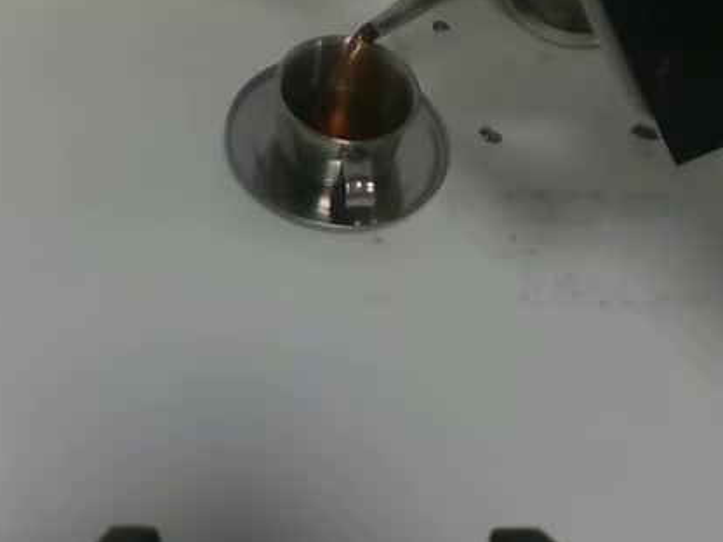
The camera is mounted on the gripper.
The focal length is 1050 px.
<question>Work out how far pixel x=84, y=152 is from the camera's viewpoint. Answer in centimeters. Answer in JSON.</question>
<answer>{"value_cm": 43.3}</answer>
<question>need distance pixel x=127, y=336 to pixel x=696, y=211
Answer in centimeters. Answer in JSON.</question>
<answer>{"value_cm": 24.5}</answer>
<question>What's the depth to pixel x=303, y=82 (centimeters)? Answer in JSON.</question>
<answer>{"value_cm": 42.5}</answer>
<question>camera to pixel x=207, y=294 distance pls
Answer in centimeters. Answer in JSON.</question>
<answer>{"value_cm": 40.3}</answer>
